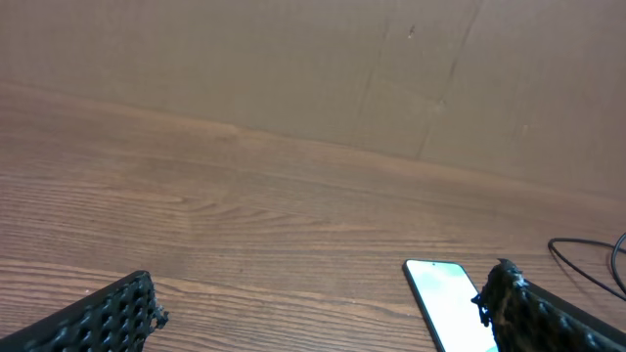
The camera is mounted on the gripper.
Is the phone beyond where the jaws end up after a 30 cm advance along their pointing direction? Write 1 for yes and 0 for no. 0
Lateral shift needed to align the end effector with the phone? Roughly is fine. right by 14 cm
